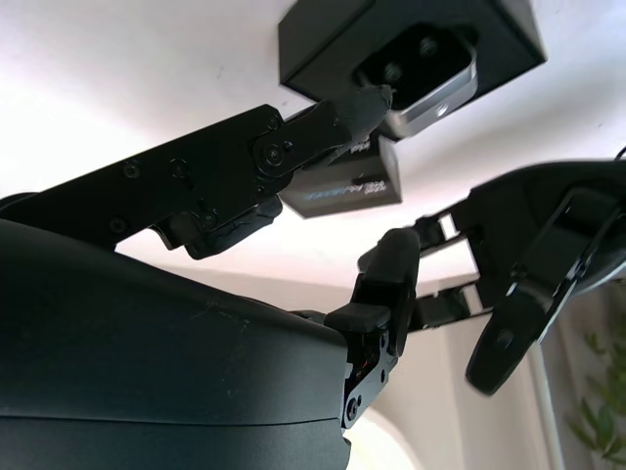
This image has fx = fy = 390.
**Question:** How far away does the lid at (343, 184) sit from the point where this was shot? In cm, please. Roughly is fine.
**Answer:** 28 cm

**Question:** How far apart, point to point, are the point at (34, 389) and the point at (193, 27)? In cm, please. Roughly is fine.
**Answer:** 19 cm

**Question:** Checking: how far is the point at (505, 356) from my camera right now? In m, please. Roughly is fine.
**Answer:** 0.18 m

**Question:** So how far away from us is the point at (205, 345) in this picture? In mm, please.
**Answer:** 62 mm

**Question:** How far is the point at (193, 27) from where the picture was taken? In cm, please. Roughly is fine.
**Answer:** 19 cm

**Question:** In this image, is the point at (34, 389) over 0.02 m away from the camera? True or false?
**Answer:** true

